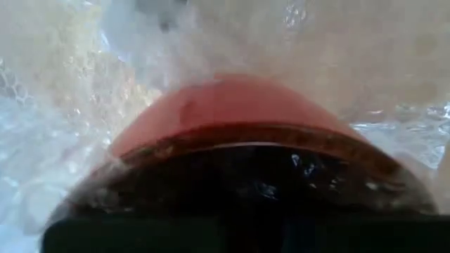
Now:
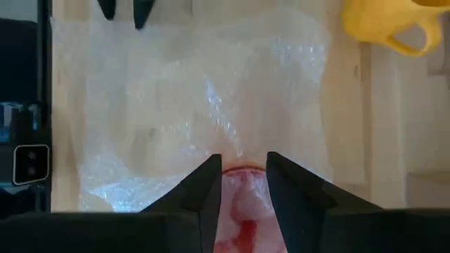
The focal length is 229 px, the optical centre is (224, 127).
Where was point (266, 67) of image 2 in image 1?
out of view
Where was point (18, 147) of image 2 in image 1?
out of view
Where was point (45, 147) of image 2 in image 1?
out of view
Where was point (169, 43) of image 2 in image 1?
out of view
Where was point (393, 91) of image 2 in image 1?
out of view
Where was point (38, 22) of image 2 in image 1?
out of view
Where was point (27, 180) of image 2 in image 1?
out of view
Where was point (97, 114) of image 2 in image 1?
out of view
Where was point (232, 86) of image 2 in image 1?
out of view
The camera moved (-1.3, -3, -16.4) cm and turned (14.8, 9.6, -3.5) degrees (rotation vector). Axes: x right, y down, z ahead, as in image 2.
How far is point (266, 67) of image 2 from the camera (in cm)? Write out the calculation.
In image 1: out of view, so can't triangulate
Depth ≈ 30.0 cm
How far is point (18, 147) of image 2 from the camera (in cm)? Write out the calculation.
In image 1: out of view, so can't triangulate
Depth ≈ 24.5 cm
